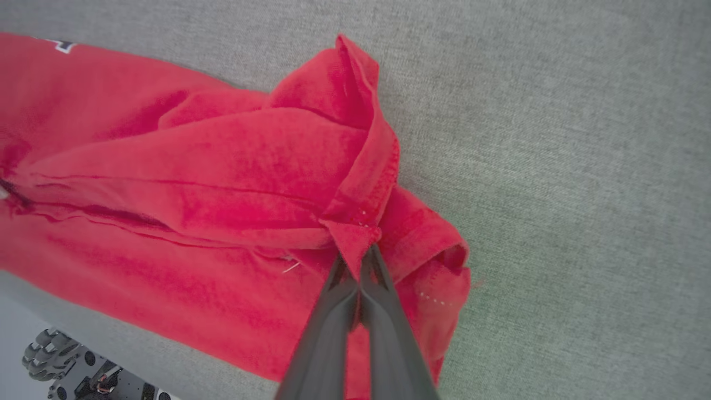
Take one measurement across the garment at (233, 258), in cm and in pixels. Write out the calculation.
Actual size: about 14.1 cm
Opposite edges: (233, 363), (235, 88)
Size in pixels = sqrt((235 - 233)^2 + (363 - 88)^2) = 275 px
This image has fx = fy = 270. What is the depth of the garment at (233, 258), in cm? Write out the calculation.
Distance from the camera = focal length * actual size / size in pixels = 270 * 14.1 / 275 = 13.8 cm
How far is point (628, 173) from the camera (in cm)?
10.9
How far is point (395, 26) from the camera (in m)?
0.123
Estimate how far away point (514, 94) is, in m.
0.116
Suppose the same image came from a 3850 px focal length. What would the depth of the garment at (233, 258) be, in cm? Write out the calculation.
Distance from the camera = focal length * actual size / size in pixels = 3850 * 14.1 / 275 = 197.4 cm
